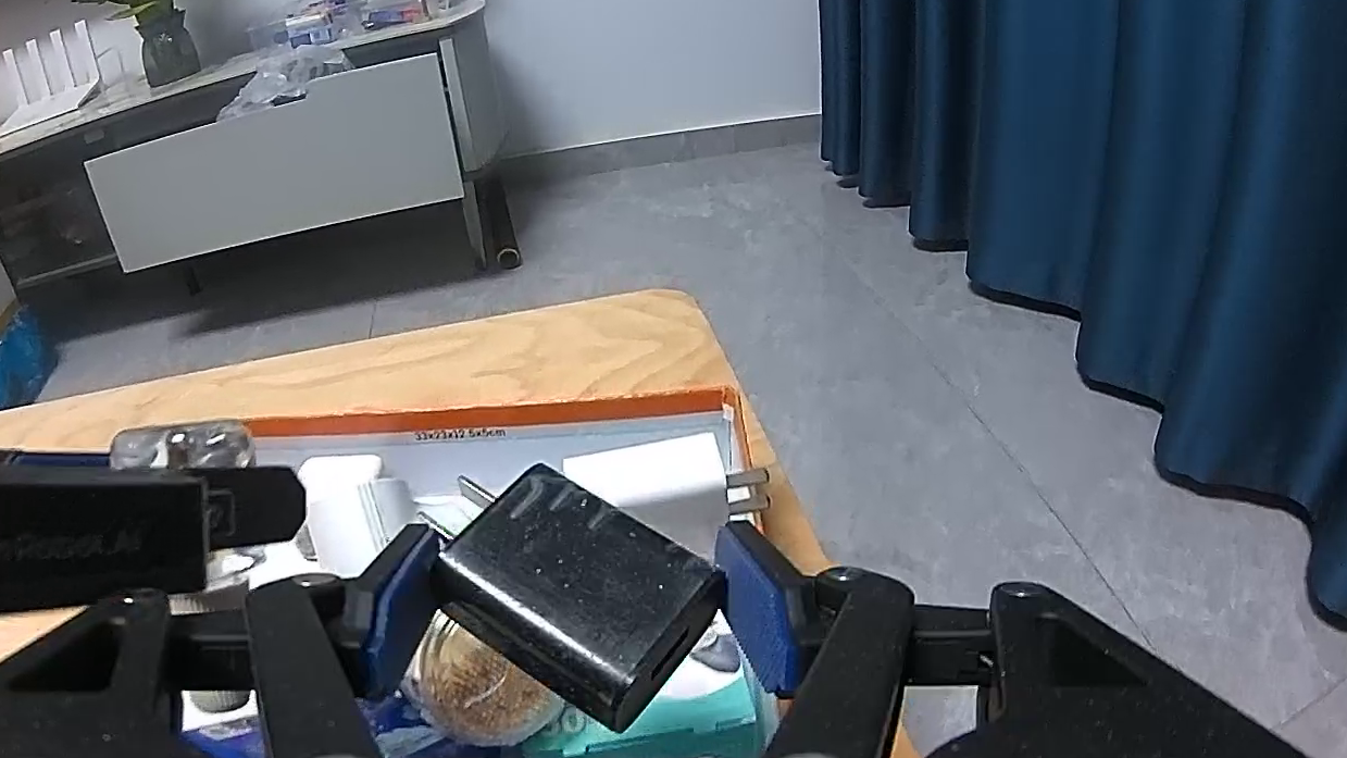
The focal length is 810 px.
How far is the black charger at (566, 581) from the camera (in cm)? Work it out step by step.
Real size ≈ 4.2 cm
Edges: (478, 518), (680, 662)
Size in pixels = √((680 - 478)² + (662 - 518)²) = 248 px
Distance = focal length · real size / size in pixels = 810 · 4.2 / 248 = 13.7 cm
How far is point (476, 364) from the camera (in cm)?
44.7
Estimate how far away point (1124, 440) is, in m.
0.828
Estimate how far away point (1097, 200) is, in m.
0.918
